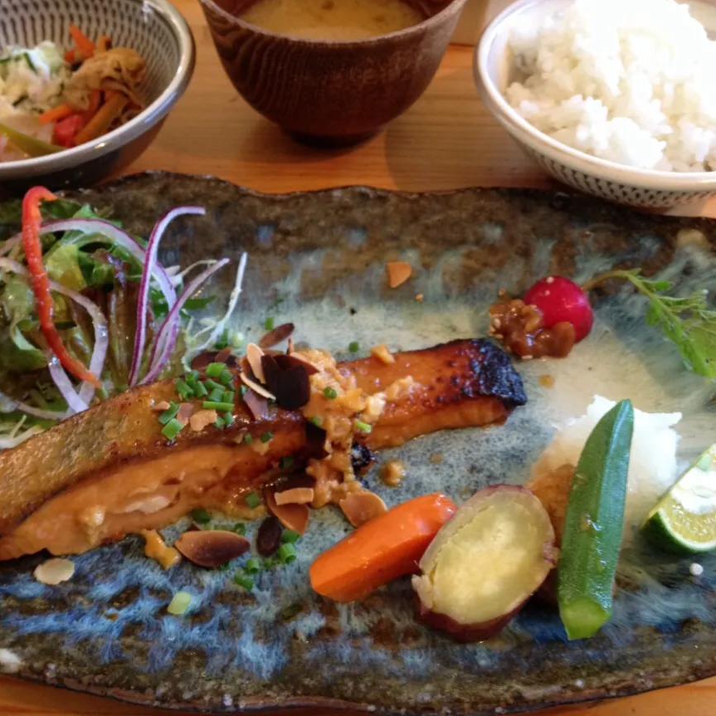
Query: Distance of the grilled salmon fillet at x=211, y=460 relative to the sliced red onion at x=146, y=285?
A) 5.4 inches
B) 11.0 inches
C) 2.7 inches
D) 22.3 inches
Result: C
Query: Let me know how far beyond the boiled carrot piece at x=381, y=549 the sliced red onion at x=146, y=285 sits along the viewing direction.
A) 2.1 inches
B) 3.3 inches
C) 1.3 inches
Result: A
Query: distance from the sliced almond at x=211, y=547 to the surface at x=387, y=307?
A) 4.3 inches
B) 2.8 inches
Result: A
